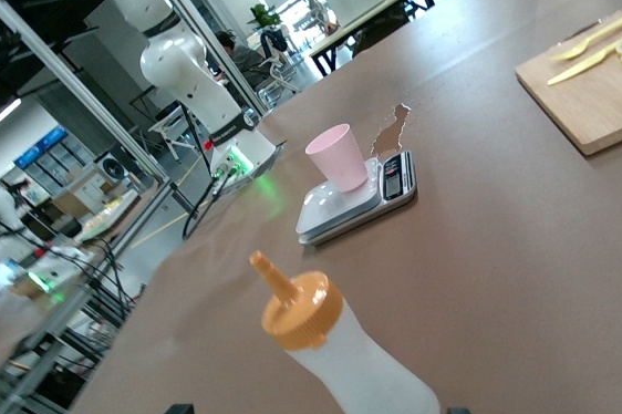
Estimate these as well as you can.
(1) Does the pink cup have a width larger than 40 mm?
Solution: yes
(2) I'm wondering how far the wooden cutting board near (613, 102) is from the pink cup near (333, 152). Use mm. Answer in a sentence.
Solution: The distance of the pink cup near (333, 152) from the wooden cutting board near (613, 102) is about 356 mm.
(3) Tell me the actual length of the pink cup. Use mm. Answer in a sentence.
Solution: Based on the photo, the length of the pink cup is estimated at 99 mm.
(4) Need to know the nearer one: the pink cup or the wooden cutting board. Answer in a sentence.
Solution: Of the pink cup and the wooden cutting board, the shallower in depth is the wooden cutting board.
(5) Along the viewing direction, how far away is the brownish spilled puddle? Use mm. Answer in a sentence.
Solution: In camera coordinates, the brownish spilled puddle has a depth of 842 mm.
